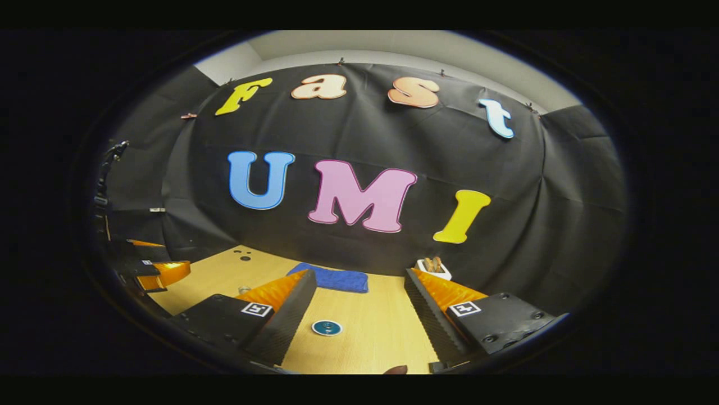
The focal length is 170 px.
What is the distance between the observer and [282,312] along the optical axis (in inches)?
2.77

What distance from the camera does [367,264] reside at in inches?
29.83

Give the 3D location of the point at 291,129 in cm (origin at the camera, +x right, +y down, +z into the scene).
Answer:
(-26.0, -37.2, 51.8)

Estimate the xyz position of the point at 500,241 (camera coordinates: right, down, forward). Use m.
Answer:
(0.767, 0.158, 0.653)

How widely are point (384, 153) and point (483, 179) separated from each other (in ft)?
1.465

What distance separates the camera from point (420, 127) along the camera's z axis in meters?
0.500

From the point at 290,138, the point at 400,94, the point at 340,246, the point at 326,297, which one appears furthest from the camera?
the point at 340,246

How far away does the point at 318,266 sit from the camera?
2.582 feet

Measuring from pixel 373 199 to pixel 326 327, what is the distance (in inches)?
21.11

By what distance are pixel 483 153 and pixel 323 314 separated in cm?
95.0

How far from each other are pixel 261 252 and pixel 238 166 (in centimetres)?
52.9

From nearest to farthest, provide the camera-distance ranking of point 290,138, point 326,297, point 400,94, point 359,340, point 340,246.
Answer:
1. point 359,340
2. point 400,94
3. point 290,138
4. point 326,297
5. point 340,246

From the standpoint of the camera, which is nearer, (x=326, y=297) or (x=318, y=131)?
(x=318, y=131)

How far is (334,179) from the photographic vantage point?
599 millimetres

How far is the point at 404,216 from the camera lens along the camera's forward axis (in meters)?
0.651

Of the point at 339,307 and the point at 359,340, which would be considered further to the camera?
the point at 339,307

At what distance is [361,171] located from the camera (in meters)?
0.584

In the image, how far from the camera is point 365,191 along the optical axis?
0.615 metres

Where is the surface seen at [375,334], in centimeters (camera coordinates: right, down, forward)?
(5.1, 43.9, 41.6)

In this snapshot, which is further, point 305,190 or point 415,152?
point 305,190

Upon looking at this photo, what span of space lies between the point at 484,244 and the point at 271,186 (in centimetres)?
104.3

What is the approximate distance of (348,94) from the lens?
45.4cm

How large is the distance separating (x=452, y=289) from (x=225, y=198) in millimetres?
904
